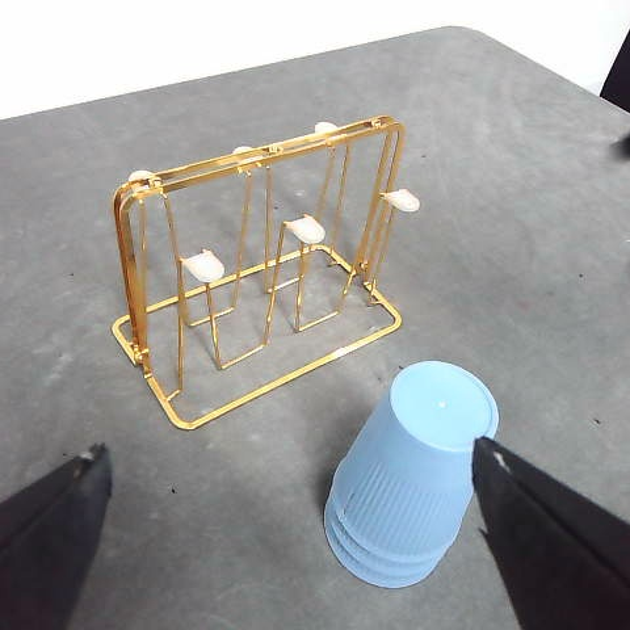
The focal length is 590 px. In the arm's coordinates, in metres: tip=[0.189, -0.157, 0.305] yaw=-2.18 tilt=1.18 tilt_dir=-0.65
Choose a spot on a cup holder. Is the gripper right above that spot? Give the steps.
Cup holder: at (202, 267)
Spot straight below the gripper: below the picture
Error right in the picture ≈ -0.045 m
Error up in the picture ≈ 0.210 m
Picture right, in the arm's axes = (cos(yaw), sin(yaw)) = (cos(-2.18), sin(-2.18)) = (-0.572, -0.820)
Picture up, in the arm's axes = (-sin(yaw), cos(yaw)) = (0.820, -0.572)
Move = error right × picture right + error up × picture up = -0.045 × (-0.572, -0.820) + 0.210 × (0.820, -0.572) = (0.198, -0.083) m
Goal = tip + move = (0.189, -0.157) + (0.198, -0.083) = (0.387, -0.240) m
Distance to move = √(0.198² + (-0.083)²) = 0.215 m
Lined up (within 0.02 m)? 0.215 ≥ 0.02, so no
